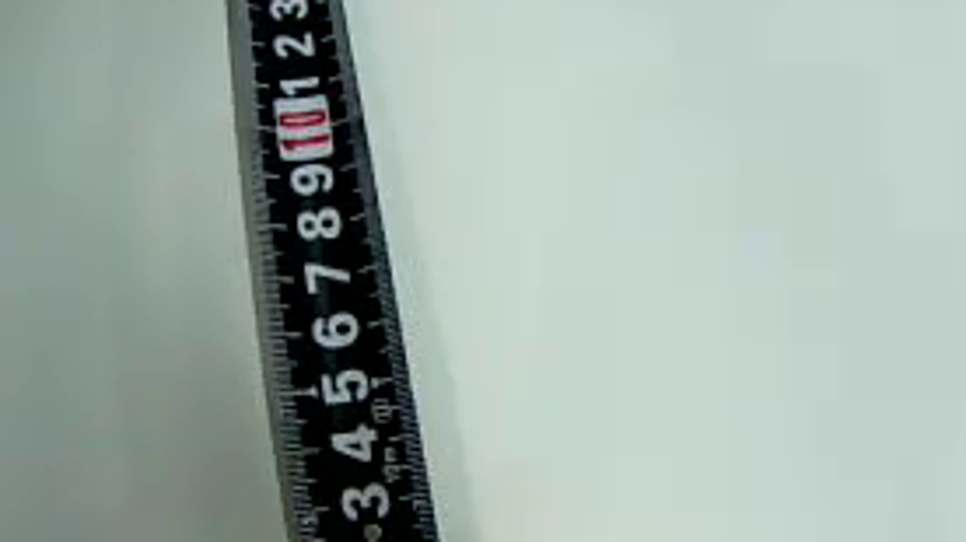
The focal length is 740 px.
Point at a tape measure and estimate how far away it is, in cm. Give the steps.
Position in the image: (341, 396)
Opposite edges: (257, 287), (388, 264)
Span in pixels = √((388 − 257)² + (287 − 264)²) = 133 px
True span ≈ 2.3 cm
Depth = focal length × true span / span in pixels = 740 × 2.3 / 133 = 12.8 cm
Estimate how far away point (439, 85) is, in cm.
15.3
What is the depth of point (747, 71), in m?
0.152
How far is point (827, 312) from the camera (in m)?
0.136
